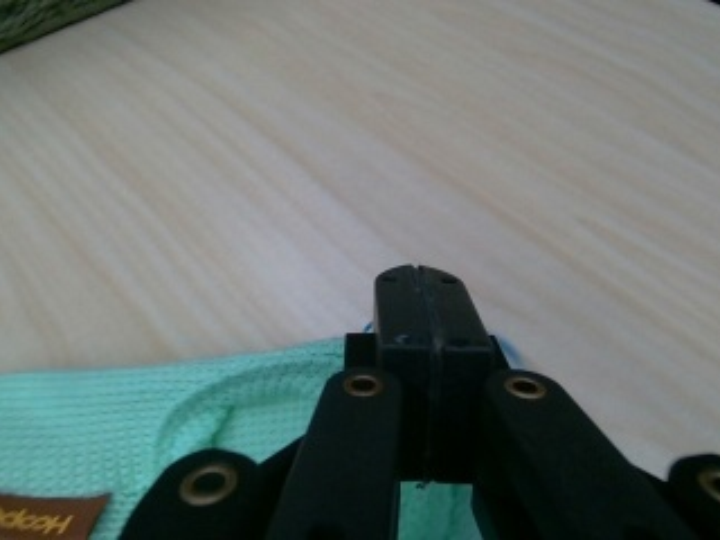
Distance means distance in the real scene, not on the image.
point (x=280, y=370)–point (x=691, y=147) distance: 19.1cm.
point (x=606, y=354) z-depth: 15.1cm.
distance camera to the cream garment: No cream garment in this image.
